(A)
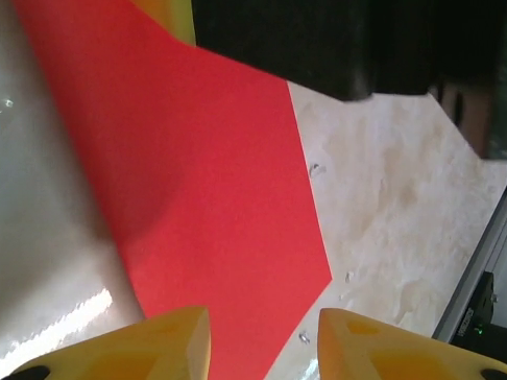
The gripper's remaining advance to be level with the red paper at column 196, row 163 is five centimetres.
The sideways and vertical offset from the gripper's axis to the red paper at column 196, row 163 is two centimetres to the left and two centimetres up.
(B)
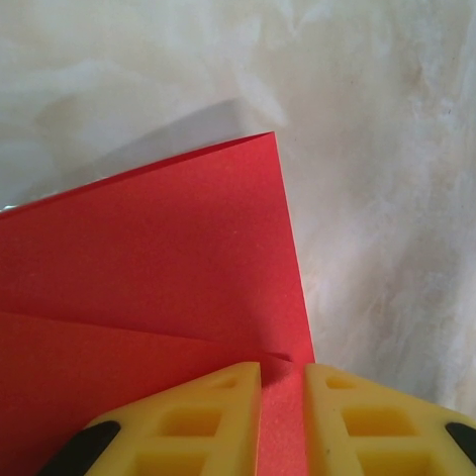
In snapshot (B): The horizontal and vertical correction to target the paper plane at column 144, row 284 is three centimetres to the left and three centimetres up.
